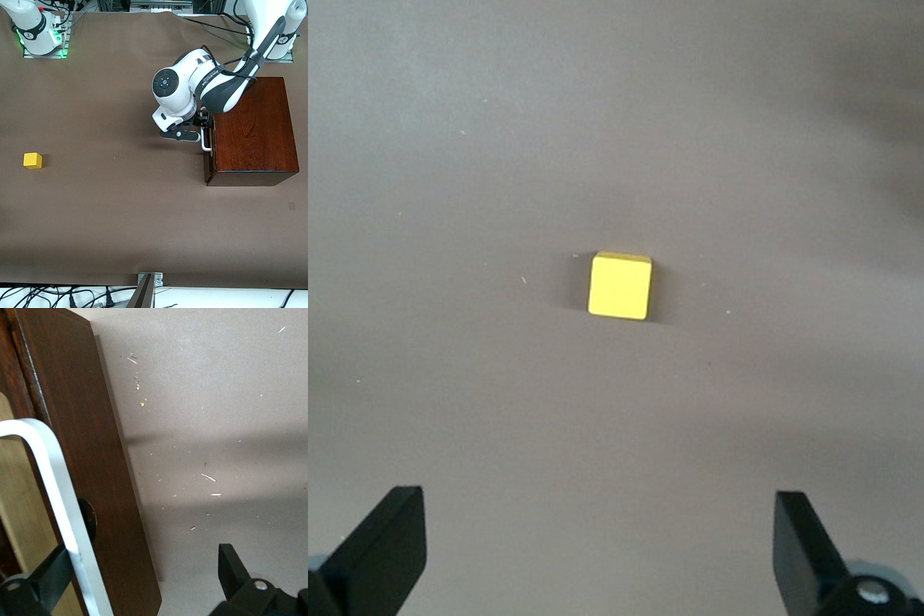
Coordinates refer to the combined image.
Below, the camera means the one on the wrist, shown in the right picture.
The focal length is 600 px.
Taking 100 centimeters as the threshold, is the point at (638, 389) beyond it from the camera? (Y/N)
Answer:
N
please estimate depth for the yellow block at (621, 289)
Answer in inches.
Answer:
20.1 inches
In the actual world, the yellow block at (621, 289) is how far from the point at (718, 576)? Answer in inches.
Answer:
12.9 inches
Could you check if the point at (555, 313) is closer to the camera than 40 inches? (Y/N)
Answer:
Y
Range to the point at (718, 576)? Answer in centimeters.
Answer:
61.5 centimeters
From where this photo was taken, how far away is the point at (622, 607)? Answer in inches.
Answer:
24.8 inches
